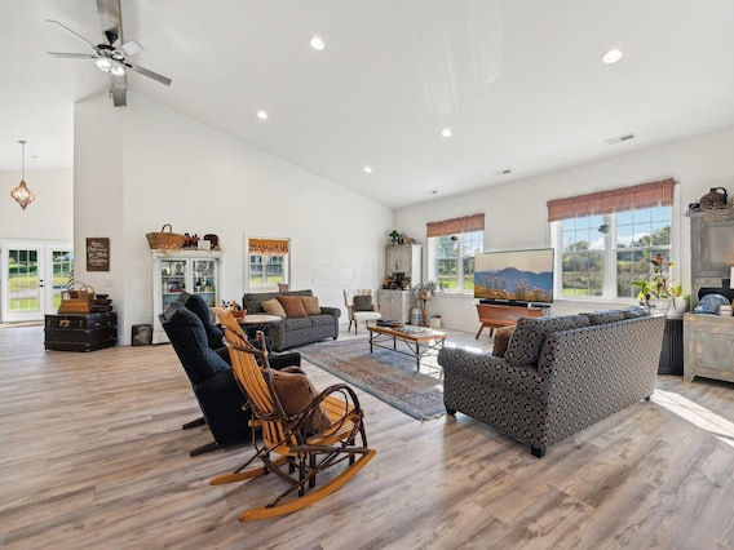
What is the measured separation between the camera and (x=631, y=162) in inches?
189

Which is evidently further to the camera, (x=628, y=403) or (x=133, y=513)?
(x=628, y=403)

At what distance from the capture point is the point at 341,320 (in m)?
8.09

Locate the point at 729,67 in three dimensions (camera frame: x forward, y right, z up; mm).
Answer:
(3145, 3298, 1885)

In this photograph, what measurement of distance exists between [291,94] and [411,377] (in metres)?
4.03

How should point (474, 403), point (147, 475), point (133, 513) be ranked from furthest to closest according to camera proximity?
point (474, 403) > point (147, 475) > point (133, 513)

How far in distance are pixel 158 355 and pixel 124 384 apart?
1.31 meters

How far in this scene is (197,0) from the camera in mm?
3549

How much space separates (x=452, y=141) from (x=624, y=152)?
2360mm

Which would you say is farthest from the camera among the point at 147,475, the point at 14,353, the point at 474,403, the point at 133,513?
the point at 14,353

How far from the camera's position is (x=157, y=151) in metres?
6.03

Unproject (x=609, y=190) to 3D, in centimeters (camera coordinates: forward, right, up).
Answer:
(499, 349, 121)

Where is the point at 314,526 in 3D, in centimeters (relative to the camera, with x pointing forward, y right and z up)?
(171, -25, -122)

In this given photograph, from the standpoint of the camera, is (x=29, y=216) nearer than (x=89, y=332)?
No

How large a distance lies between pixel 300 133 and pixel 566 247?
4.74 meters

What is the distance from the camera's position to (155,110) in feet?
19.7

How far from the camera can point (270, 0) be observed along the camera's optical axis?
3.32m

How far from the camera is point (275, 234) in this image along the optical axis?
7230mm

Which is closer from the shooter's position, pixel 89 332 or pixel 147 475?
pixel 147 475

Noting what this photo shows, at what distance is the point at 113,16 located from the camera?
3.38 m

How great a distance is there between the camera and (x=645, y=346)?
3.07 meters

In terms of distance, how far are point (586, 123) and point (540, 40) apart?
60.6 inches

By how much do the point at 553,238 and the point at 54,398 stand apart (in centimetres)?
673
